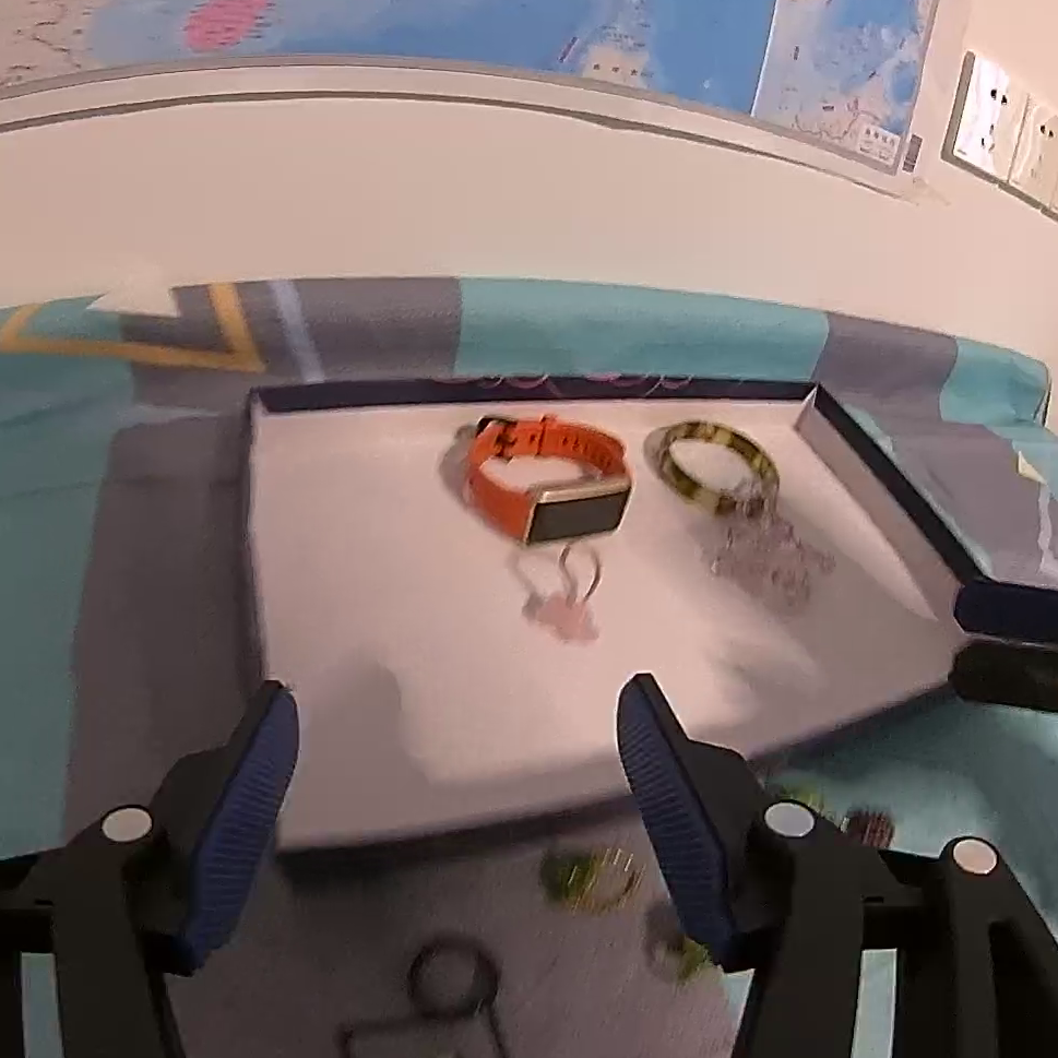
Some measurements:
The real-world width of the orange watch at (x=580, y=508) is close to 63 millimetres.
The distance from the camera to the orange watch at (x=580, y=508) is 245 millimetres.
